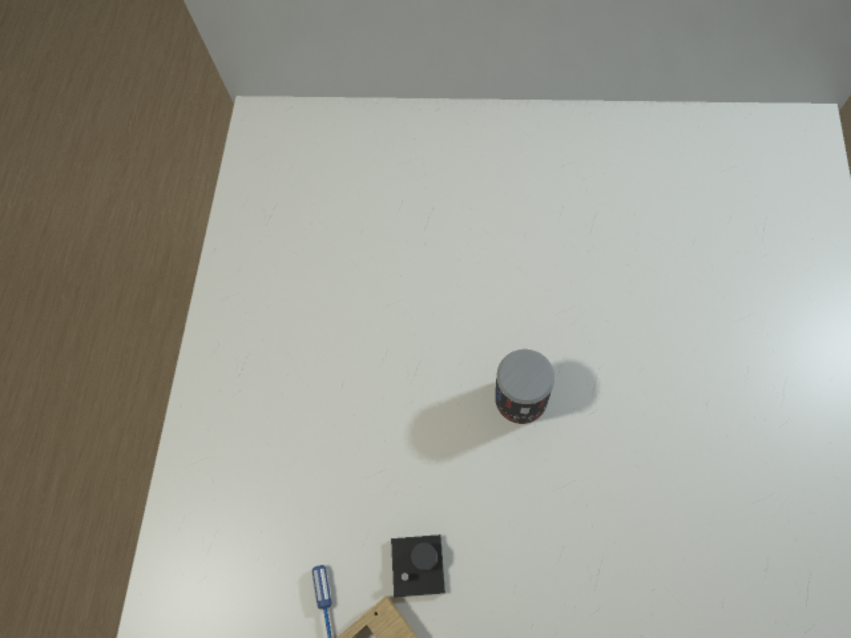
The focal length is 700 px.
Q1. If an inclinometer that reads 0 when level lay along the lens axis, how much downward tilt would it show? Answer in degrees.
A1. 67°

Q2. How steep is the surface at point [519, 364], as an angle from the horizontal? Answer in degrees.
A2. 0°

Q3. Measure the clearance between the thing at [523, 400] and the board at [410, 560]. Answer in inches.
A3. 7.1 inches

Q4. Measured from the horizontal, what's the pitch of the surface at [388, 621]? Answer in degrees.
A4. 0°

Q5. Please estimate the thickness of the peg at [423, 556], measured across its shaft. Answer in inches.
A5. 1.3 inches

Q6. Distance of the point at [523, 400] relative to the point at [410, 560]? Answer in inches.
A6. 10.1 inches

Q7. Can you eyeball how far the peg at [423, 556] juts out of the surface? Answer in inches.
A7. 0.9 inches

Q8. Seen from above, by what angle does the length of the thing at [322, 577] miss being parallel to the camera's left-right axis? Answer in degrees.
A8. 77°

